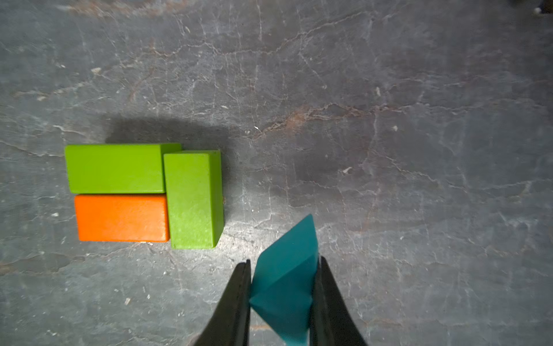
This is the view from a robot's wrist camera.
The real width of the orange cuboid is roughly 31 millimetres.
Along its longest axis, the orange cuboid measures 62 millimetres.
